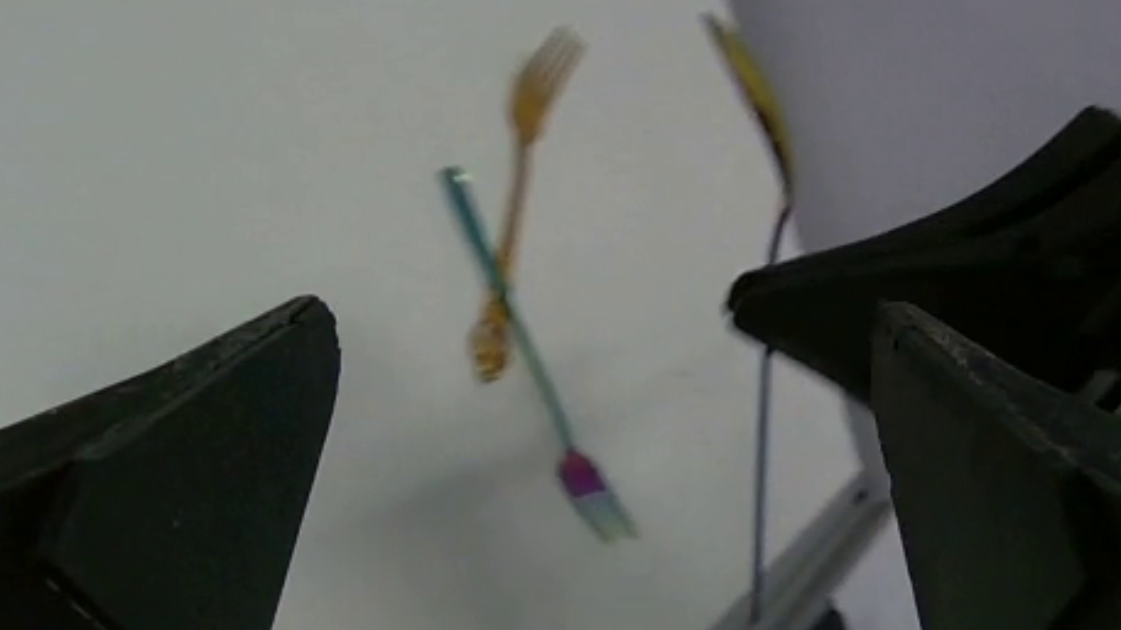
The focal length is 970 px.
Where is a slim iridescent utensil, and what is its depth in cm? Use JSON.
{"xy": [585, 484], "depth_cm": 49.1}
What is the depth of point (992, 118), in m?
0.774
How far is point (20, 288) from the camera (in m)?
0.294
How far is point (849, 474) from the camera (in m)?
0.782
